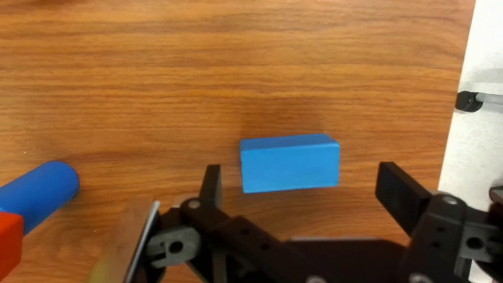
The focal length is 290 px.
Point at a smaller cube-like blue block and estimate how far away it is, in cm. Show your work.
Pixel: (287, 162)
Edge pixels: (241, 166), (338, 159)
Span in pixels = sqrt((338 - 241)**2 + (166 - 159)**2) = 97 px
Actual span ~ 5.9 cm
Distance = focal length * actual span / span in pixels = 290 * 5.9 / 97 = 17.6 cm
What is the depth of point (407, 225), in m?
0.132
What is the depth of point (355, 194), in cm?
21.9
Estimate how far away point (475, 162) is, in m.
1.078
